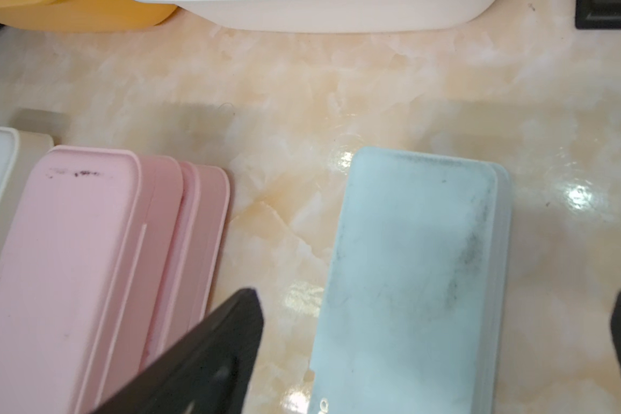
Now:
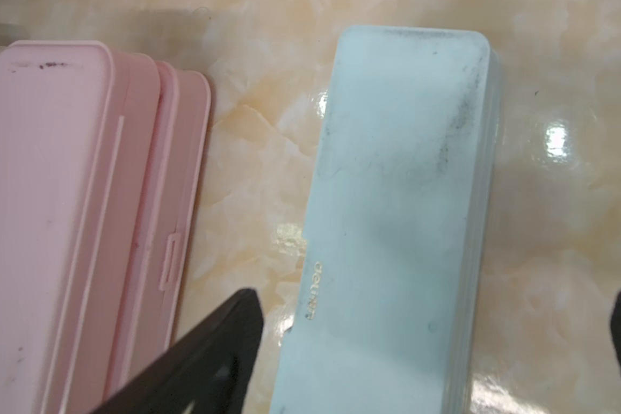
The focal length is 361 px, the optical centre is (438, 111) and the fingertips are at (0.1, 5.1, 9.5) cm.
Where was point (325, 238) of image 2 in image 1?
[332, 370]
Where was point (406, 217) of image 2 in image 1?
[414, 356]
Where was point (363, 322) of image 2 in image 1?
out of view
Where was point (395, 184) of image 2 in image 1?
[404, 317]
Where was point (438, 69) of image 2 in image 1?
[446, 198]
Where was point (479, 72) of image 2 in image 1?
[487, 204]
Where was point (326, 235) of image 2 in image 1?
[333, 369]
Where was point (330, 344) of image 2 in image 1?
out of view
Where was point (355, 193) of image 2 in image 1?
[364, 324]
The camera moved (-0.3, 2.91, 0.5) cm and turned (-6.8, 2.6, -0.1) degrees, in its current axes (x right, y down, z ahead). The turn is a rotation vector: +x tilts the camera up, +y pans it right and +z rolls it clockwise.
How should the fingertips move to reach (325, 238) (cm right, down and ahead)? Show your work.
Same point in image 1: (332, 370)
Lens distortion: small, but non-square pixels can throw off triangulation
Estimated depth ≈ 13.6 cm
Right of the camera ≈ -4.3 cm
Down from the camera ≈ 4.4 cm
From the fingertips = (right, down, depth) − fingertips = (-4.3, 4.4, 13.6) − (0.1, 5.1, 9.5) = (-4.4, -0.7, 4.1) cm
Would closing now pinch that exact spot? no
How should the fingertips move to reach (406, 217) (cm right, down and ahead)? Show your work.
Same point in image 1: (414, 356)
Lens distortion: small, but non-square pixels can throw off triangulation
Estimated depth ≈ 12.9 cm
Right of the camera ≈ -1.1 cm
Down from the camera ≈ 3.5 cm
From the fingertips = (right, down, depth) − fingertips = (-1.1, 3.5, 12.9) − (0.1, 5.1, 9.5) = (-1.2, -1.6, 3.4) cm
Would closing now pinch that exact spot? no
